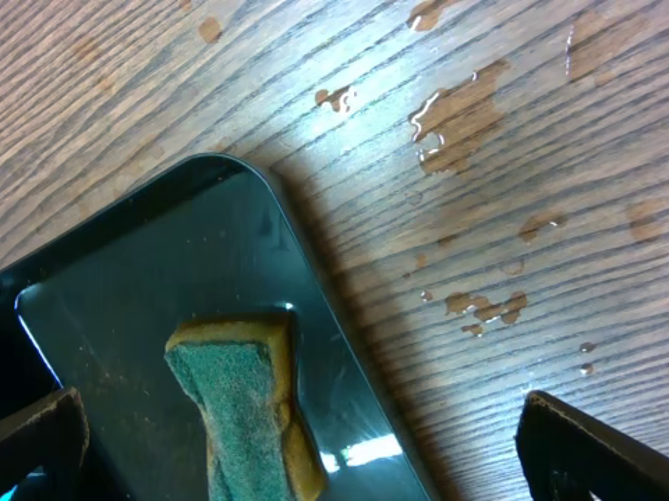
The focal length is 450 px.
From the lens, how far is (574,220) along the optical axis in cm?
18.1

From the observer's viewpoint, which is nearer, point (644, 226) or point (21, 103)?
point (644, 226)

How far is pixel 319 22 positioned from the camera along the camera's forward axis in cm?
17.7

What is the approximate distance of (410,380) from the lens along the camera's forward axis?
0.210 m

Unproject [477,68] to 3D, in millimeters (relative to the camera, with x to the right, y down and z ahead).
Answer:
(53, -68, 172)

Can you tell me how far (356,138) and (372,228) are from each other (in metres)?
0.038

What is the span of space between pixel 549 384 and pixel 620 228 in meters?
0.071

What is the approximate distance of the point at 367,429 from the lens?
0.217 metres

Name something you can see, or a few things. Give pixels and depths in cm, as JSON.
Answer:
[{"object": "black tray", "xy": [137, 279], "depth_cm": 21.6}]

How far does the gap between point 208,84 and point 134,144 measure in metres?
0.046

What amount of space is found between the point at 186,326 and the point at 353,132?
11.3cm

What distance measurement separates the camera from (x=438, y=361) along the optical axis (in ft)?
0.673

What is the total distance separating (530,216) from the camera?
18.3 centimetres

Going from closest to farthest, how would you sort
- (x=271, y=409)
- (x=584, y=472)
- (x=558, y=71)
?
1. (x=584, y=472)
2. (x=558, y=71)
3. (x=271, y=409)

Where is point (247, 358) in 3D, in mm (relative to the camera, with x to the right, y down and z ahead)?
(-36, 44, 184)

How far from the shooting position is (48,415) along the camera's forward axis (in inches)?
3.09

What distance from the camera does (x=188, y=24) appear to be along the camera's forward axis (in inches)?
7.26

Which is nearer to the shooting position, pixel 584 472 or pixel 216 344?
pixel 584 472
